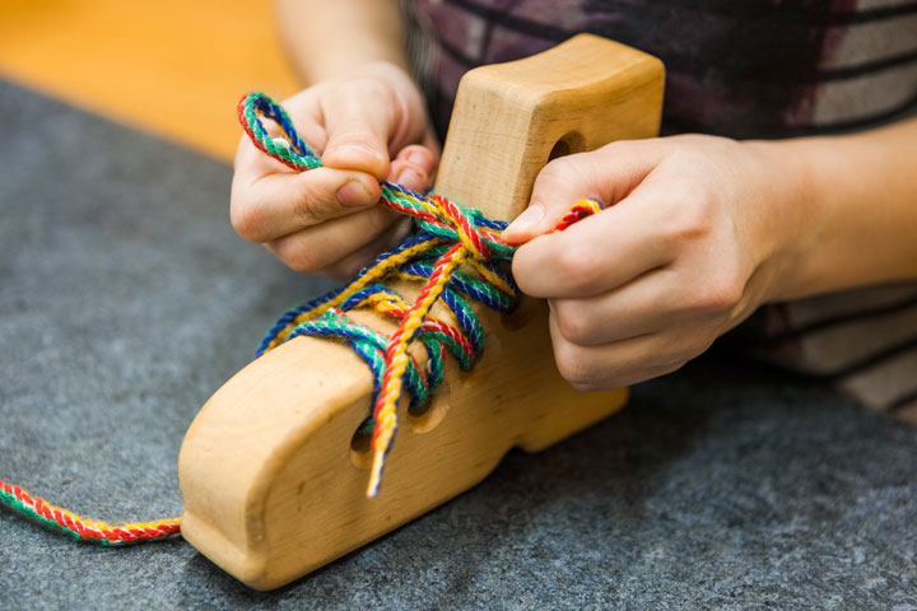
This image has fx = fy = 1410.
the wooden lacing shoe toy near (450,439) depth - 44.0cm
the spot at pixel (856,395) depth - 54.3cm
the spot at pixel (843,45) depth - 48.9cm
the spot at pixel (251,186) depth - 44.7cm
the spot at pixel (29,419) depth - 47.7cm
